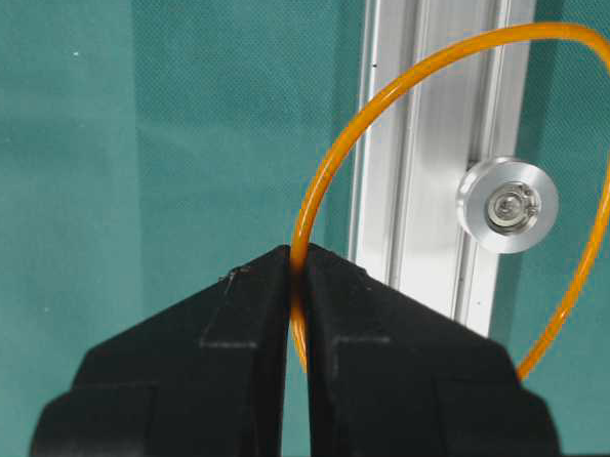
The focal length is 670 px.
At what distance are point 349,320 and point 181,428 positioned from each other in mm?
34

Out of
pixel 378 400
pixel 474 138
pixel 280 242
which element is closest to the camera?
pixel 378 400

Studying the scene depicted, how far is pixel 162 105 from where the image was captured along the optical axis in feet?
0.91

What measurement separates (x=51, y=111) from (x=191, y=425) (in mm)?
237

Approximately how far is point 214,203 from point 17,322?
4.25 inches

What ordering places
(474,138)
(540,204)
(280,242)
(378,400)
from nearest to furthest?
1. (378,400)
2. (540,204)
3. (474,138)
4. (280,242)

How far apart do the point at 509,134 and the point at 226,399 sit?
0.22m

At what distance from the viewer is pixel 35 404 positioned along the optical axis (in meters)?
0.32

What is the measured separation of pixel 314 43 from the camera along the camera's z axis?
0.27m

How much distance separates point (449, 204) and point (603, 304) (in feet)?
0.36

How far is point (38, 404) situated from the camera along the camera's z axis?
1.042 feet

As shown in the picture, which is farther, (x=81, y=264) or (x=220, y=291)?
(x=81, y=264)

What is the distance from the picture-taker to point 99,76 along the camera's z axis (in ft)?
0.89

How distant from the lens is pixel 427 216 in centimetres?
27.3

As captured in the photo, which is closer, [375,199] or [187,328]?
[187,328]

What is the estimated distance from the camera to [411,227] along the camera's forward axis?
274 millimetres

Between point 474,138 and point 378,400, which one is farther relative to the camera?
point 474,138

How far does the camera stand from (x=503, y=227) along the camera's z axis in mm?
238

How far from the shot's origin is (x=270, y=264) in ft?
0.44

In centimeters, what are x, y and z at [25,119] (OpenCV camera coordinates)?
(-11.7, -4.6, 27.5)

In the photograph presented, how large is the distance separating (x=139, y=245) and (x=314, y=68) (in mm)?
109

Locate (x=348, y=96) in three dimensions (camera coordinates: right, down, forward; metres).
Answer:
(0.018, -0.056, 0.282)

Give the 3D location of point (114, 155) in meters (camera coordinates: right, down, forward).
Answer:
(-0.081, -0.031, 0.283)
